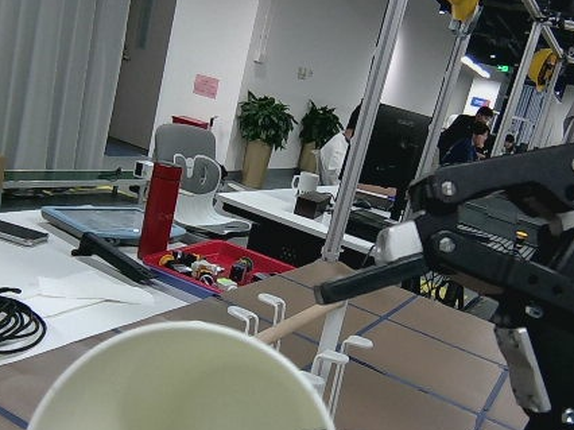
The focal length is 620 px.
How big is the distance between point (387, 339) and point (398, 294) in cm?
28.7

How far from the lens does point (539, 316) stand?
21.2 cm

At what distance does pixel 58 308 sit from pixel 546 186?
0.982 m

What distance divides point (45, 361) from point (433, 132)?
143.4 centimetres

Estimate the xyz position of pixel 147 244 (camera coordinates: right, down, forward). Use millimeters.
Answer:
(-305, 65, 1372)

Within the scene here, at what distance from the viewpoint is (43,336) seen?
95.5 cm

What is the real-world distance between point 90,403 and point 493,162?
0.509ft

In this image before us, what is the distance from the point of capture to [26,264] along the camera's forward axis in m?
1.210

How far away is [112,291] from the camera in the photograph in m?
1.178

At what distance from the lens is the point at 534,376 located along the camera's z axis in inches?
8.19

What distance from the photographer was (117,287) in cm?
120.5

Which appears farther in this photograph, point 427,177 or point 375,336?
point 375,336

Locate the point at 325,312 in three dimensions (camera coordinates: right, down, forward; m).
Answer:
(0.040, 0.102, 0.649)

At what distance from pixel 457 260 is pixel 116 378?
0.381 ft

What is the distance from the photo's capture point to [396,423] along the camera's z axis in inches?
31.31

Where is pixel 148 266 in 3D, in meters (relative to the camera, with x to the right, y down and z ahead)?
(-0.286, 0.106, 1.294)

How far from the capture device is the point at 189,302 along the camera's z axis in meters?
1.212

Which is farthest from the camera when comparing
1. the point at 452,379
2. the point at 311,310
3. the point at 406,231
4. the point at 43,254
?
the point at 43,254

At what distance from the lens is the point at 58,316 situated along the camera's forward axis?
3.392ft

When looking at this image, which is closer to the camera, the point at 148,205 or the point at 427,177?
the point at 427,177

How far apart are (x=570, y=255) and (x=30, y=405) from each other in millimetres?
597

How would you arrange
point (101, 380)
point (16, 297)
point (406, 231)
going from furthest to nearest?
point (16, 297), point (406, 231), point (101, 380)
